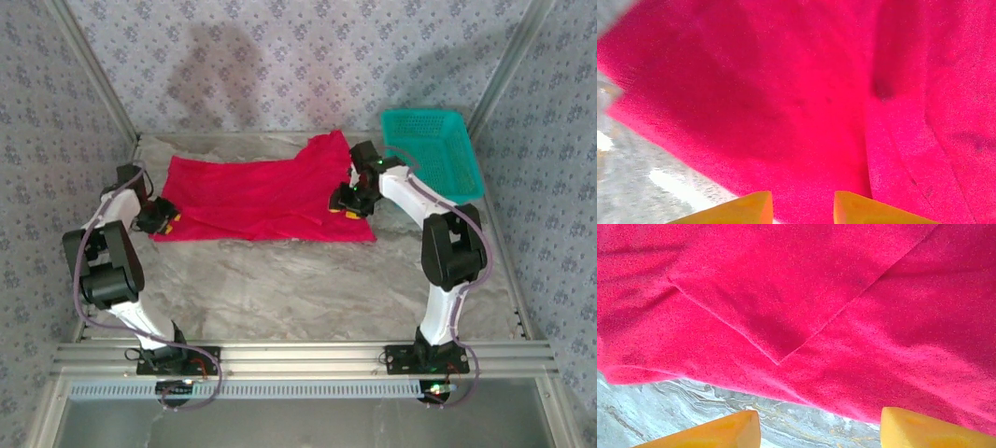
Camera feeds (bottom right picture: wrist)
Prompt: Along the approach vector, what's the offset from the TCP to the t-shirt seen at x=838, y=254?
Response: Roughly 8.3 centimetres.

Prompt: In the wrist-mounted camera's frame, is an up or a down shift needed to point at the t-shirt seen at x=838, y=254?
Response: Up.

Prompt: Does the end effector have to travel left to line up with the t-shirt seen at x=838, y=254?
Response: No.

